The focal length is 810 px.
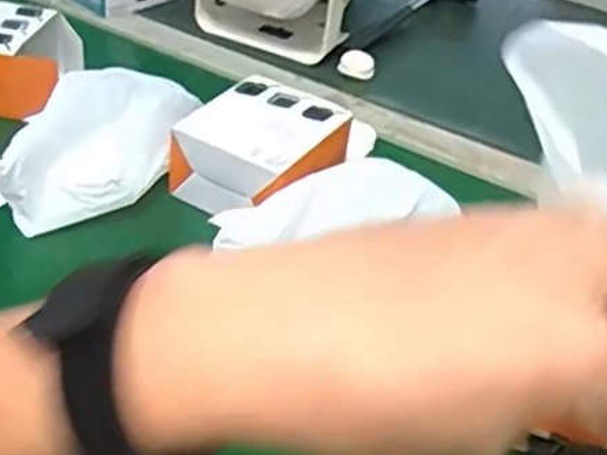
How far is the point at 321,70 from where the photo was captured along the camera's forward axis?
2.756 ft

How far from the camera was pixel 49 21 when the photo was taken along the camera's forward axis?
28.85 inches

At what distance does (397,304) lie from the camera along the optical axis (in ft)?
0.643

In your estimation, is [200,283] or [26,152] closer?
[200,283]

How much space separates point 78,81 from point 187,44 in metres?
0.258

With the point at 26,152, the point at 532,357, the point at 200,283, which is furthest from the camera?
the point at 26,152

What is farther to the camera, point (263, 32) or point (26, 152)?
point (263, 32)

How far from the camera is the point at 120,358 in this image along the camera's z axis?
20.2 cm

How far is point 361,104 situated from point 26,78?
31.0cm

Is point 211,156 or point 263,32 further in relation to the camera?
point 263,32

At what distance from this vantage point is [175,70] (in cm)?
89.9

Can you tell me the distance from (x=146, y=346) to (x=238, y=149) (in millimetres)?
393

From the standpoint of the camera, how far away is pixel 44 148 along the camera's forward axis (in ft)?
1.934

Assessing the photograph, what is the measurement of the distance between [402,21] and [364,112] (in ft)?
0.610

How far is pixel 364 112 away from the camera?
77.1cm

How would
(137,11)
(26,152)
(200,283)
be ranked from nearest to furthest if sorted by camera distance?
(200,283) → (26,152) → (137,11)

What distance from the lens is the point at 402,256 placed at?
0.678 feet

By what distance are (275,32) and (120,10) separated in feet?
0.569

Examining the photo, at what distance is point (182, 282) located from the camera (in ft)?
0.698

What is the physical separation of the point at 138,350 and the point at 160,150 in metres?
0.441

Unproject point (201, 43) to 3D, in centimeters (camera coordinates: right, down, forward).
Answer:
(-11.2, -20.2, 88.4)

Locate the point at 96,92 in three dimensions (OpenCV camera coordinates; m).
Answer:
(-0.166, -0.108, 0.640)

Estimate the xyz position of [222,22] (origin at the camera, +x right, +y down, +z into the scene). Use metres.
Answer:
(-0.091, -0.230, 0.904)
